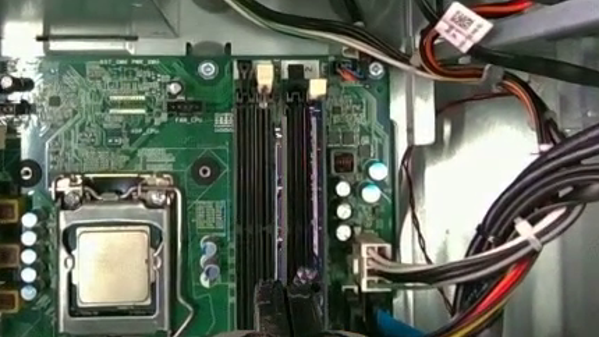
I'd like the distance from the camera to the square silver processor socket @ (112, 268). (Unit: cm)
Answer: 22.7
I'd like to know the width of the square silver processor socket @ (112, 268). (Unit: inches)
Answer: 1.2
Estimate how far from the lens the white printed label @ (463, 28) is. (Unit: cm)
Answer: 16.9
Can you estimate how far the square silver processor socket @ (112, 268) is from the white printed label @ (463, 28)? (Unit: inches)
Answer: 6.5
